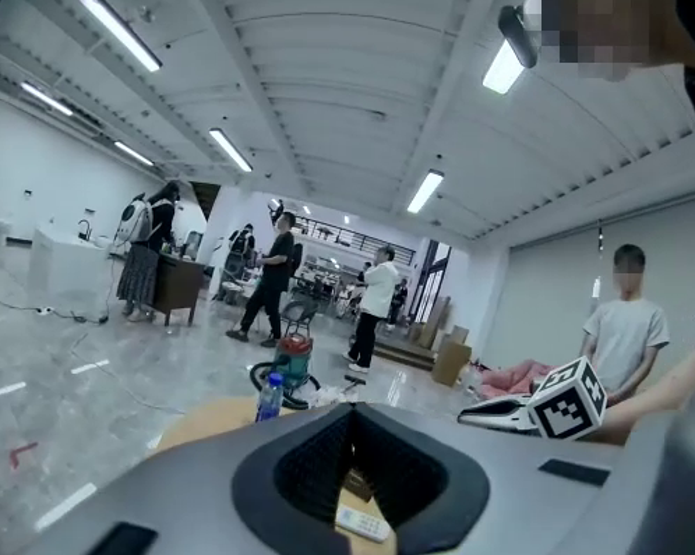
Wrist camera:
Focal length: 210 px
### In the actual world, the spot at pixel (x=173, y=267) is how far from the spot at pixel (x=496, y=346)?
4.47 m.

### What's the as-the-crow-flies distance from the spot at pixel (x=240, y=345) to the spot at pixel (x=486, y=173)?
3.66 m.

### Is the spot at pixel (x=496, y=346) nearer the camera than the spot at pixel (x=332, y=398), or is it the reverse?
The spot at pixel (x=332, y=398).

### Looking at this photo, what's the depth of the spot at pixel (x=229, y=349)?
2.00 m.

